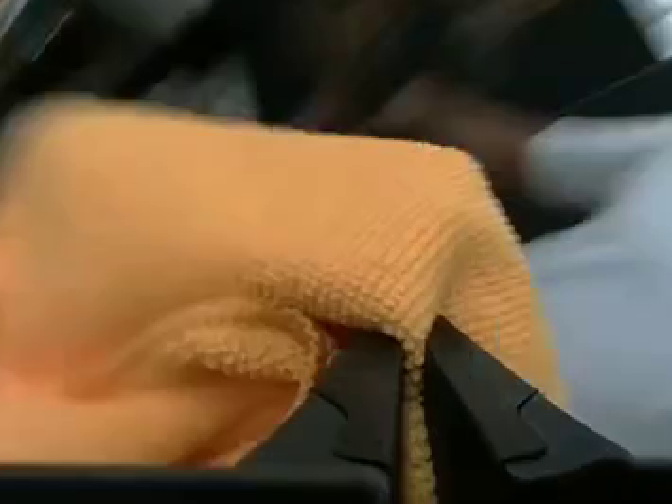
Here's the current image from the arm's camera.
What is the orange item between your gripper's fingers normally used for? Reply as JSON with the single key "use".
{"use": "wiping or drying things"}
Estimate the distance from the camera to the orange towel at 345,321. I need it in millimeters. Return JSON.
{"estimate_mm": 98}
What's the range from the camera to the point at 377,279? I need it in millimeters. Return JSON.
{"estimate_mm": 98}
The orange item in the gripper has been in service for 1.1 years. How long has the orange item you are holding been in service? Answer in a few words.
1.1 years
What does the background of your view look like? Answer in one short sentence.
It is a blurry mix of dark areas and a pale bluish-grey area on the right.
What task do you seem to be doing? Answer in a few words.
Gripping and moving a cloth
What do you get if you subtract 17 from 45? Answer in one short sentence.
Subtracting 17 from 45 gives 28.
